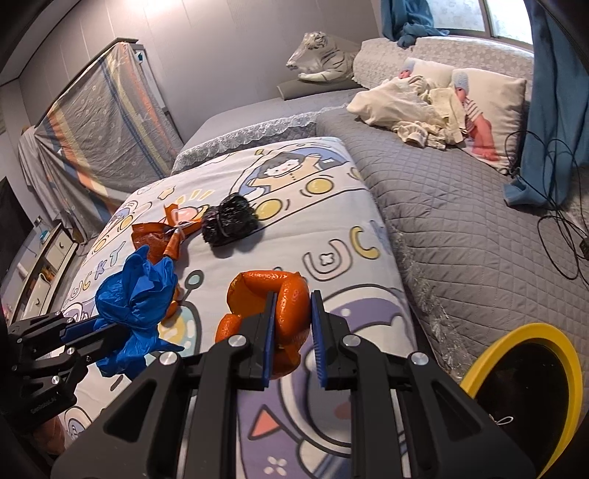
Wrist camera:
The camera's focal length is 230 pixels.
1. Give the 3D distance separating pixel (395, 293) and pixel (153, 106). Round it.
209 cm
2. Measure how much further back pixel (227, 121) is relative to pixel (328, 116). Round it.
48 cm
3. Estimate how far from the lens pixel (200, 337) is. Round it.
22 cm
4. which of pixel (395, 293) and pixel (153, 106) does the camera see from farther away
Pixel (153, 106)
